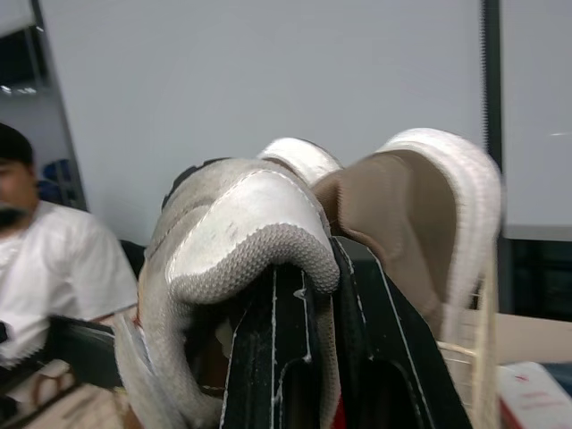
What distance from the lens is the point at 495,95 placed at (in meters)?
0.66

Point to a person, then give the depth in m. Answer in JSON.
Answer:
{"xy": [54, 260], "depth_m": 0.861}

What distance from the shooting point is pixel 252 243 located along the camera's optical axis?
0.06 metres

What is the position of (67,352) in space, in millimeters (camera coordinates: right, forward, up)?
(-104, 168, -64)

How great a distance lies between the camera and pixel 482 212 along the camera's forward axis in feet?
0.59

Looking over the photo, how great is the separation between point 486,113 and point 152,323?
777mm

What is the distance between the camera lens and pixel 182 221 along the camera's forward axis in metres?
0.09

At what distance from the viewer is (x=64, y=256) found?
867 millimetres

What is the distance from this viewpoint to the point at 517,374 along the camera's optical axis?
14.92 inches

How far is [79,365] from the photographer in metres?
0.17

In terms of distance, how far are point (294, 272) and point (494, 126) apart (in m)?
0.76

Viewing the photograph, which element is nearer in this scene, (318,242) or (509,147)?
(318,242)

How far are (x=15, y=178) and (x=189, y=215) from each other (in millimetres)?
1023

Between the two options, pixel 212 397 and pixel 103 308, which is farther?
pixel 103 308

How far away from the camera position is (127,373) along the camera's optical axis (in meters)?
0.07

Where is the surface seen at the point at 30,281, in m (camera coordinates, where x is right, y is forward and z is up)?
(-0.614, 0.848, -0.151)

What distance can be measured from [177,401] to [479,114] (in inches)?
30.52
